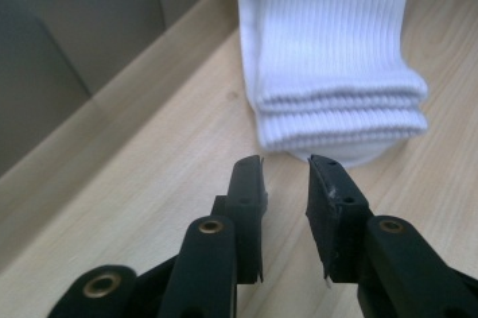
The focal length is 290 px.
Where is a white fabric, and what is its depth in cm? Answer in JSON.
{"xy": [337, 92], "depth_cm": 12.1}
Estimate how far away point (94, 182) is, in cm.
13.2
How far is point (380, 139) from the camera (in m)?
0.13
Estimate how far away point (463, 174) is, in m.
0.15
